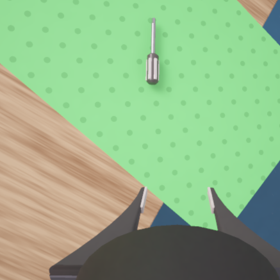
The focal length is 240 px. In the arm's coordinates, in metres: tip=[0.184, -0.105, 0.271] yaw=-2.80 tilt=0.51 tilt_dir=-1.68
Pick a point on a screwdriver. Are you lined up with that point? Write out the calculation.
Screwdriver: at (152, 59)
Where the gripper would land: (143, 172)
Gap right in the image ≈ 0.013 m
Gap up in the image ≈ 0.189 m
Image right, in the arm's axes = (cos(yaw), sin(yaw)) = (cos(-2.80), sin(-2.80)) = (-0.942, -0.335)
Image up, in the arm's axes = (-sin(yaw), cos(yaw)) = (0.335, -0.942)
Move = gap right × image right + gap up × image up = 0.013 × (-0.942, -0.335) + 0.189 × (0.335, -0.942) = (0.051, -0.182) m
New position = tip + move = (0.184, -0.105) + (0.051, -0.182) = (0.235, -0.287) m
Distance to move = √(0.051² + (-0.182)²) = 0.189 m
Lined up (within 0.02 m)? 0.189 ≥ 0.02, so no
